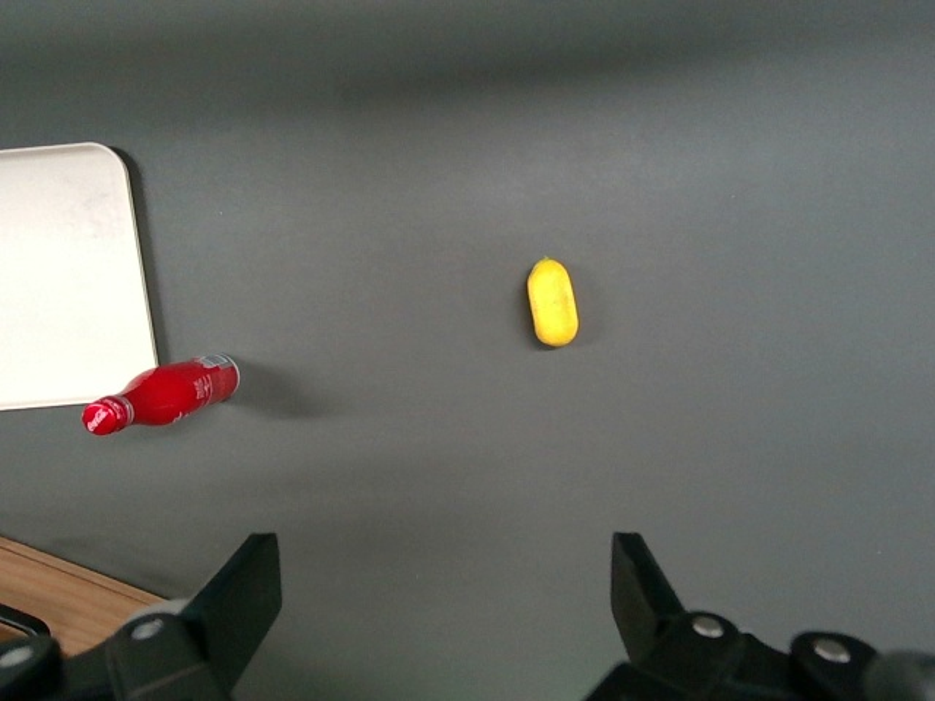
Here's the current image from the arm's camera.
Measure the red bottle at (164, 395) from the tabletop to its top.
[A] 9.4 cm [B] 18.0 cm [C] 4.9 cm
B
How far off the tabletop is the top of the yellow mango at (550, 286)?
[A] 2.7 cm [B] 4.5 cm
B
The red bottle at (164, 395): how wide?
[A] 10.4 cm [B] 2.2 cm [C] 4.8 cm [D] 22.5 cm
C
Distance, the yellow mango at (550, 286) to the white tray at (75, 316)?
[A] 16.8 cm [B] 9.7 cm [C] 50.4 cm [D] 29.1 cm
C
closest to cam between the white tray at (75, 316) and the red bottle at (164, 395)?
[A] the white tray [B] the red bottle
B
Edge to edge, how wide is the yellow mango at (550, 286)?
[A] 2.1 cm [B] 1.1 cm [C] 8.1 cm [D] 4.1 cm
D
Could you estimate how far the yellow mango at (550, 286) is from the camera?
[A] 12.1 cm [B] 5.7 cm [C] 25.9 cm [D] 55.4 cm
D
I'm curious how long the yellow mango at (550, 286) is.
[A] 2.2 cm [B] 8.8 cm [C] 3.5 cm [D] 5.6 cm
B
